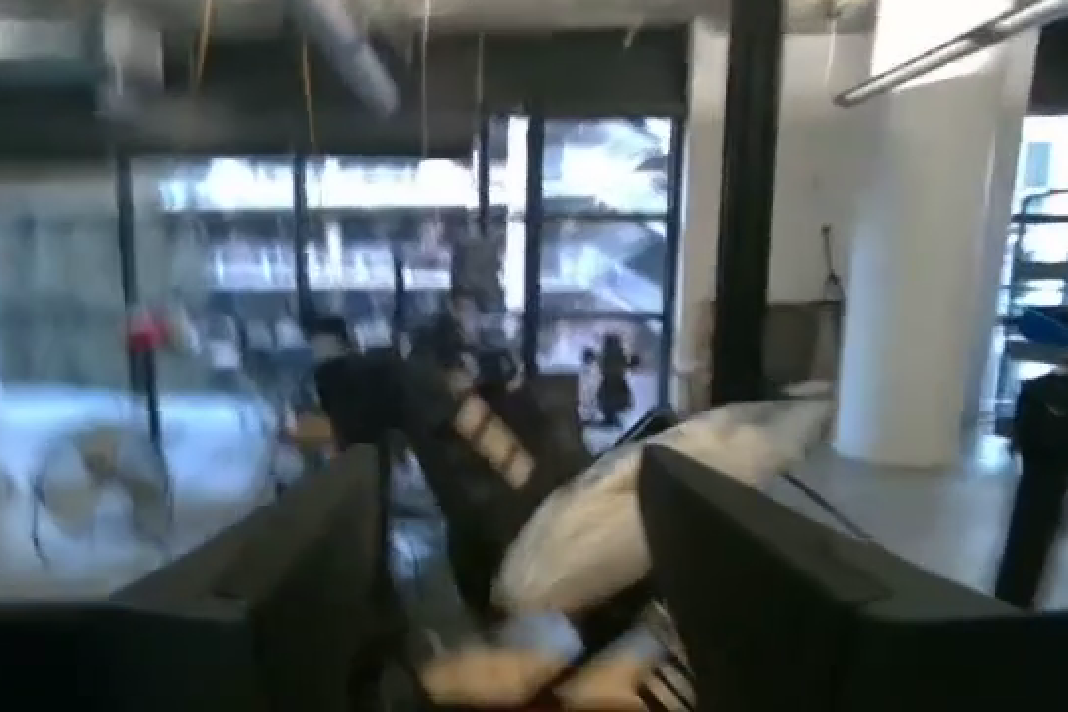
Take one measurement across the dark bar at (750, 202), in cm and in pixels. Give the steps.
Actual span ≈ 4.0 cm
Endpoints: (720, 201), (771, 204)
Apparent span = √((771 − 720)² + (204 − 201)²) = 51 px
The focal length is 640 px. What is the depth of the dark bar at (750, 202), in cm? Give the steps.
Depth = focal length × actual span ÷ apparent span = 640 × 4.0 ÷ 51 = 50.2 cm
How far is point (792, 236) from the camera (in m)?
4.11
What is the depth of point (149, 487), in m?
3.24
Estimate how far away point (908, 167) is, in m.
3.58
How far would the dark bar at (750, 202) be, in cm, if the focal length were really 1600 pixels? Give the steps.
Depth = focal length × actual span ÷ apparent span = 1600 × 4.0 ÷ 51 = 125.5 cm
